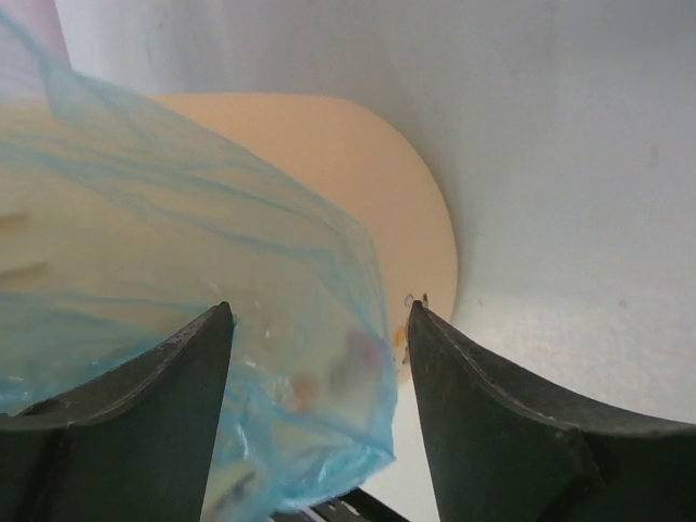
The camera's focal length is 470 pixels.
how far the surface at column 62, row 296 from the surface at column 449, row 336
121 millimetres
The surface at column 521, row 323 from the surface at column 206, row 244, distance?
178 millimetres
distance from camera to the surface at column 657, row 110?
192 millimetres
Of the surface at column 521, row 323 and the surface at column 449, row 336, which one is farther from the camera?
the surface at column 521, row 323
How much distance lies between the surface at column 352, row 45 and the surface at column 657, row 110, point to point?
177 millimetres
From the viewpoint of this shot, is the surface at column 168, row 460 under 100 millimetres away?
yes
